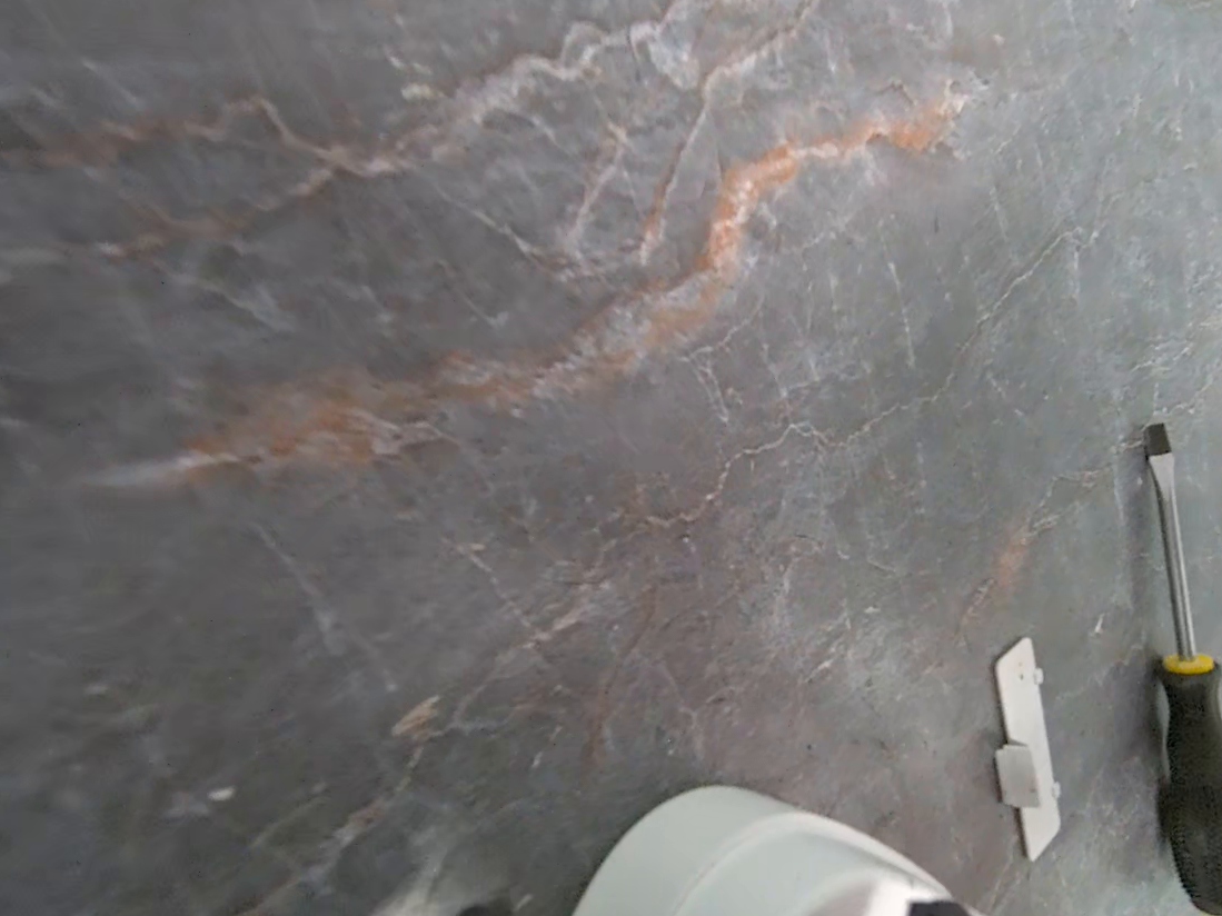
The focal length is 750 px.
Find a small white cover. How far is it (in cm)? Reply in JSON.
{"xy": [1031, 735], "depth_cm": 20.0}
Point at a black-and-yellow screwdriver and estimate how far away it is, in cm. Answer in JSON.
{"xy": [1195, 765], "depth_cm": 24.3}
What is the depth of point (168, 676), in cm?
8.6
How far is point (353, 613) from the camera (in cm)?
9.9
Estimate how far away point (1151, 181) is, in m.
0.236
